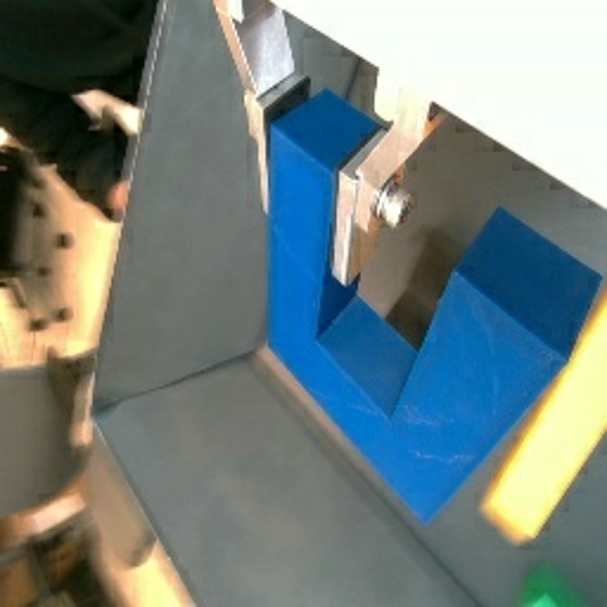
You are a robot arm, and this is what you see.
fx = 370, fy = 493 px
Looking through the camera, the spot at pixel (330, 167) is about 11.7 cm away.
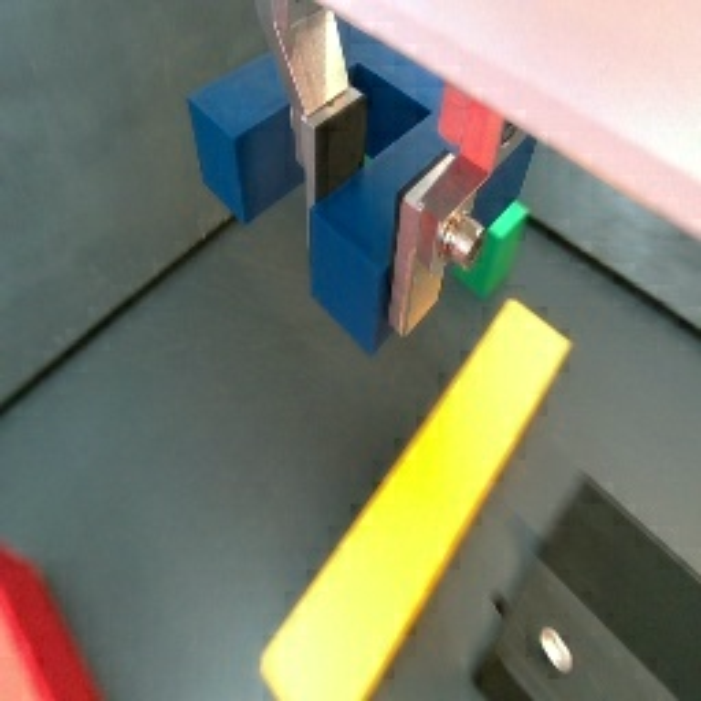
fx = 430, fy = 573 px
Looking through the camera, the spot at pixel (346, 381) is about 27.4 cm away.
